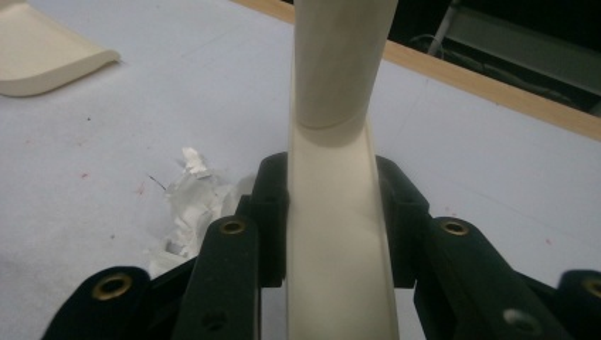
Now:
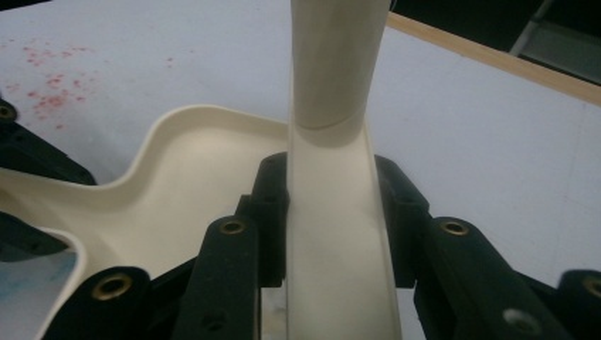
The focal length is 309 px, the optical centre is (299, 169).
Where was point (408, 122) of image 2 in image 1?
[276, 101]
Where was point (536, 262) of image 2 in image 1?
hidden
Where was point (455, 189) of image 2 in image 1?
hidden
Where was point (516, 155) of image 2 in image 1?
hidden
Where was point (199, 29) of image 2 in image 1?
[96, 27]
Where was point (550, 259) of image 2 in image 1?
hidden
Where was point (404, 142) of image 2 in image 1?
[268, 117]
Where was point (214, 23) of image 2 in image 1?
[113, 22]
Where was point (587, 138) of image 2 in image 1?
[421, 105]
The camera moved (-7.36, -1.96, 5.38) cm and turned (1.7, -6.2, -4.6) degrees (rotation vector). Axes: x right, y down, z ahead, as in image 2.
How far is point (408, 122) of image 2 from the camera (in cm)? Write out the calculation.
In image 1: (276, 101)
Lens distortion: small
Without the rotation = (276, 101) rotated by (-1.7, 6.2, 4.6) degrees = (315, 110)
Shift in x = 315 − 408 = -93 px
Pixels from centre = 315 − 299 = 16 px
Depth = (focal length × move right − pixels from centre × move ahead) / shift = (309 × (-7.36) − 16 × 5.38) / (-93) = (-2274.24 − 86.08) / (-93) = -2360.32 / (-93) = 25.4 cm
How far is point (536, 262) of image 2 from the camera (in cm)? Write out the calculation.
In image 1: hidden, so can't triangulate
Depth ≈ 17.4 cm
